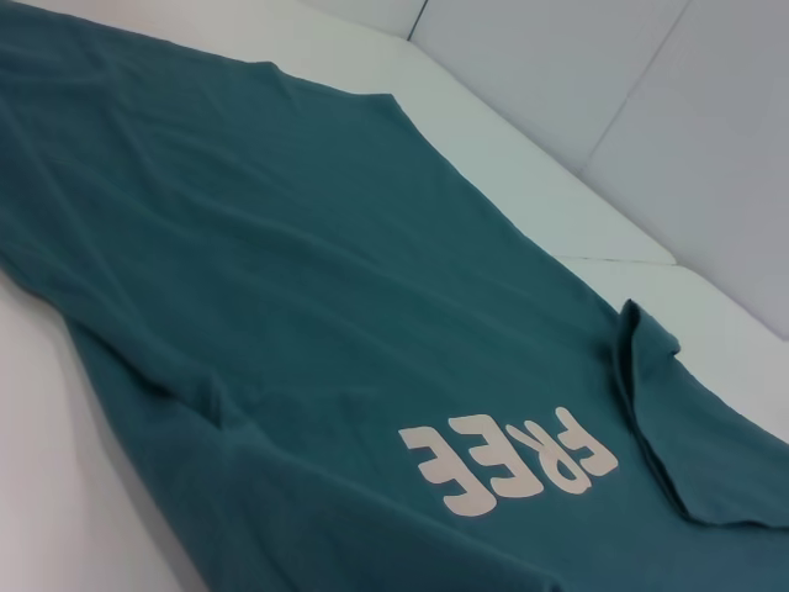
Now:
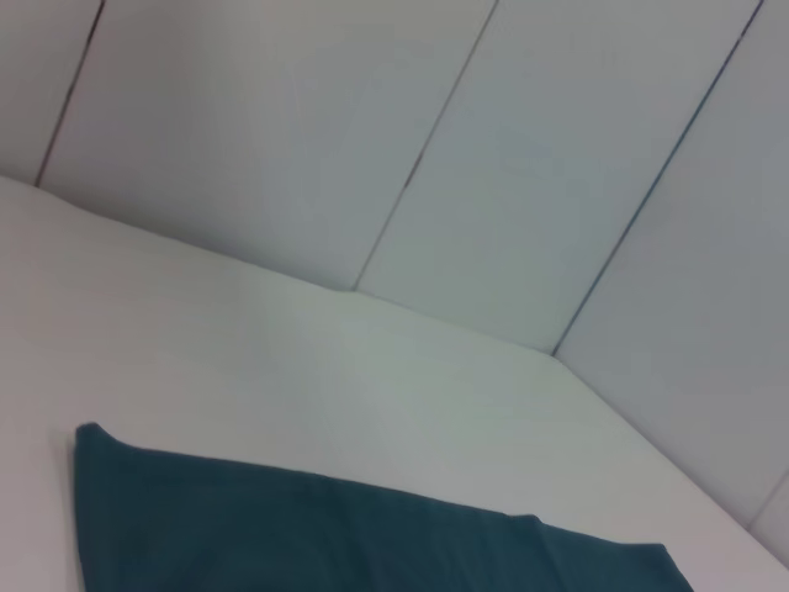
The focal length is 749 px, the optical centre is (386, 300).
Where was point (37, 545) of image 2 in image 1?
out of view
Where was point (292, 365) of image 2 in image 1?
[130, 18]
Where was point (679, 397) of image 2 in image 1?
[524, 65]
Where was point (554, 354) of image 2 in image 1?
[409, 38]
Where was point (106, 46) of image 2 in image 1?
out of view
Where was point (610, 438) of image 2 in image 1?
[460, 106]
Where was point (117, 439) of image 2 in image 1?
out of view
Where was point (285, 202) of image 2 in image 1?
out of view
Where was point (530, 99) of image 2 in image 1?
out of view
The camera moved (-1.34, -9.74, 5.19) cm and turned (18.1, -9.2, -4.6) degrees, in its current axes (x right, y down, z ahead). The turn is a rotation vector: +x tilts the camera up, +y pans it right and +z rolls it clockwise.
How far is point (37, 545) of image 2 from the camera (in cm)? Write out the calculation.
Same point in image 1: out of view, so can't triangulate
Depth ≈ 36.9 cm
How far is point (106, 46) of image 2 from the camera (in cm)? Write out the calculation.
Same point in image 1: out of view, so can't triangulate
Depth ≈ 74.5 cm
